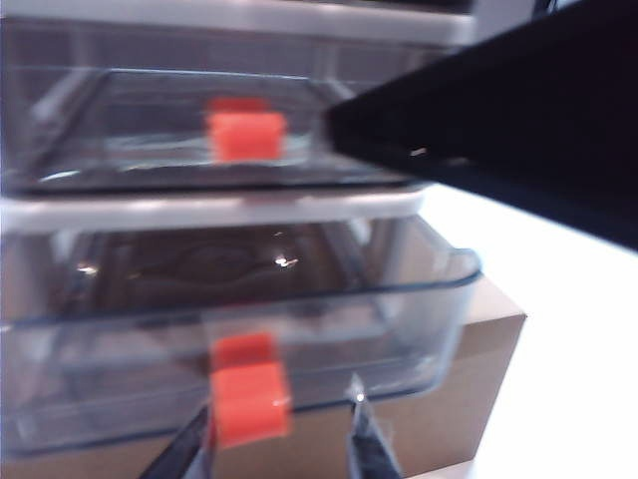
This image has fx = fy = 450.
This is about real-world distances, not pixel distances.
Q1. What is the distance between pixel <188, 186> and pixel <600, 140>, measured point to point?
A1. Approximately 94mm.

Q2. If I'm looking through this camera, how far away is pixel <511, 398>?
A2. Looks like 272mm.

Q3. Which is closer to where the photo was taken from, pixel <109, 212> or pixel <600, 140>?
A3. Pixel <600, 140>, it seems.

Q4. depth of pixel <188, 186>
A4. Close to 120mm.

